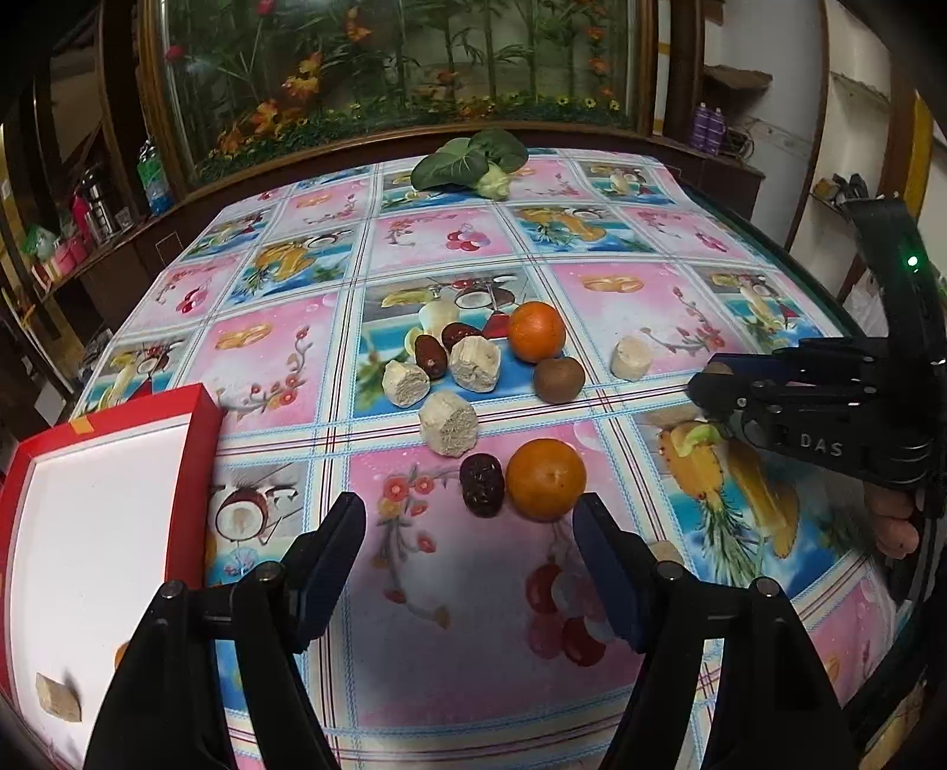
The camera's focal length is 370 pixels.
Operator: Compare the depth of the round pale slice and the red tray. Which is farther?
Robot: round pale slice
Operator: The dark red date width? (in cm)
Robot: 1.7
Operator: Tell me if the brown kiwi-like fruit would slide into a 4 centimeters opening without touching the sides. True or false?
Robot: true
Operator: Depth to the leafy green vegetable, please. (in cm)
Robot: 35.0
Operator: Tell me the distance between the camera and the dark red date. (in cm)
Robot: 13.9
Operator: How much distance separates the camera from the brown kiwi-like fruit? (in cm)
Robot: 16.9
